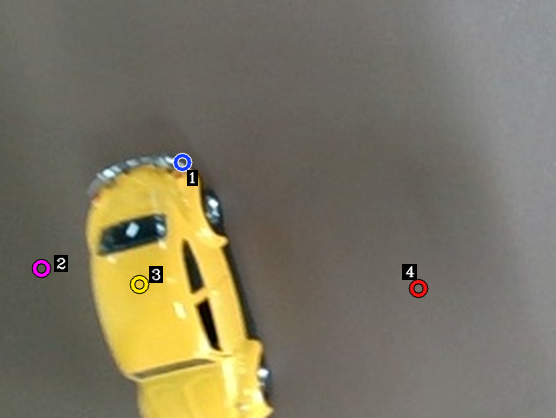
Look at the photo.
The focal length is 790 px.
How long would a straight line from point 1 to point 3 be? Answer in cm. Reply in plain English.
The distance separating point 1 and point 3 is roughly 5.0 centimeters.

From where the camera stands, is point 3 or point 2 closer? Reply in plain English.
Weighing point 3 against point 2 for camera distance, the nearer is point 3.

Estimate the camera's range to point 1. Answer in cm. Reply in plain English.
In camera coordinates, point 1 has a depth of 31.0 centimeters.

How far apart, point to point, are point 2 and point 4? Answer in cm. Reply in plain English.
The actual distance between point 2 and point 4 is close to 15.0 centimeters.

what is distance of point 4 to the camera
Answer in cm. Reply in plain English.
The camera is separated from point 4 by 29.9 centimeters.

